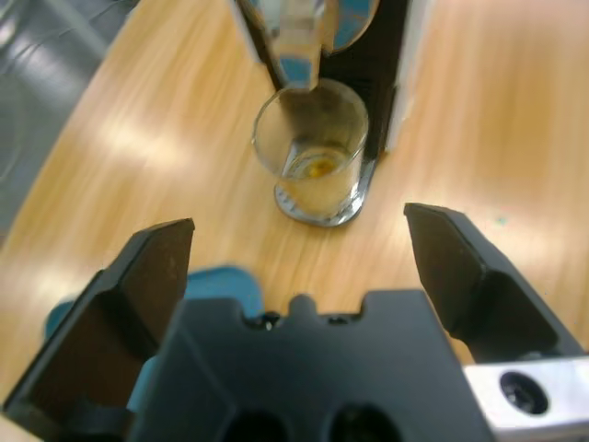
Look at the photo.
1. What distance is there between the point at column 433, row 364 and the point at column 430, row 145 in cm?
27.1 cm
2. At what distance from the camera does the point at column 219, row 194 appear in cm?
29.4 cm
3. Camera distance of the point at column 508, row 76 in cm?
27.3 cm
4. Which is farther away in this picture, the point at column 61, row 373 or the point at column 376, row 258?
the point at column 376, row 258
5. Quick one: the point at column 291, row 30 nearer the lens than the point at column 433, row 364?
no
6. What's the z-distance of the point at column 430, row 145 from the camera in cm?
26.8 cm
